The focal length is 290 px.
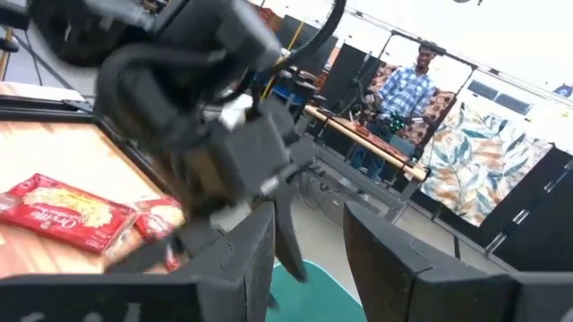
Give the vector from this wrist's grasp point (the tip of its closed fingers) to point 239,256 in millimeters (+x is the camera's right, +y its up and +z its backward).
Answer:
(-21, -3, 44)

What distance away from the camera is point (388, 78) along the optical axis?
11.154 ft

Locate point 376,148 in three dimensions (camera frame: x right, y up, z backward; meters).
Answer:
(0.750, 0.111, -2.357)

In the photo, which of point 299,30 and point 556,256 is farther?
point 556,256

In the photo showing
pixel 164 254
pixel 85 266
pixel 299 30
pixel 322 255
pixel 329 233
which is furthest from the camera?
pixel 299 30

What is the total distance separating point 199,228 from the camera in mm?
195

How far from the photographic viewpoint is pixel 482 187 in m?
4.018

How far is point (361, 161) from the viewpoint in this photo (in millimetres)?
2803

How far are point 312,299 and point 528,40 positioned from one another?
4544mm

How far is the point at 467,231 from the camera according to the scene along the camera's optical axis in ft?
13.656

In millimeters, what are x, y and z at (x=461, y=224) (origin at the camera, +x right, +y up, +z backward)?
(2583, -896, -4190)

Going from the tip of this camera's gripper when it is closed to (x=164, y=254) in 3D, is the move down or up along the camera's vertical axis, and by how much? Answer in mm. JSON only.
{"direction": "down", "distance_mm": 37}

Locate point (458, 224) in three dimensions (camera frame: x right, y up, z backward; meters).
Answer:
(2.552, -0.912, -4.205)

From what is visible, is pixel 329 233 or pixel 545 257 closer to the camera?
pixel 329 233

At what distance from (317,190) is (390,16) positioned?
2.574m

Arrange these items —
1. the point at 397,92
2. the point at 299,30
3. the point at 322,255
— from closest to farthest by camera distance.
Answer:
1. the point at 322,255
2. the point at 299,30
3. the point at 397,92

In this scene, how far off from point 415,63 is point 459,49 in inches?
29.24

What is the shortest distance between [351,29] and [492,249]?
3.608m

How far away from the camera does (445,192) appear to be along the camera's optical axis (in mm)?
4214

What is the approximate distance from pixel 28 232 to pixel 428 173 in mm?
2664

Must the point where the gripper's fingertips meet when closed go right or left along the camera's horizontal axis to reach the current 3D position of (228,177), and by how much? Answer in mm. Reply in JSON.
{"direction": "left", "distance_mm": 44}

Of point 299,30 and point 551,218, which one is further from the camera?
point 551,218

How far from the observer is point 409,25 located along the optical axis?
12.415ft

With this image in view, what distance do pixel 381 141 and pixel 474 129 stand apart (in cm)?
208.7

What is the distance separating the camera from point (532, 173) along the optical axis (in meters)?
3.772

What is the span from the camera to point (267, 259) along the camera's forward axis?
3.24 inches

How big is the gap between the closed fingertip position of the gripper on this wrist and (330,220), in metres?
2.725
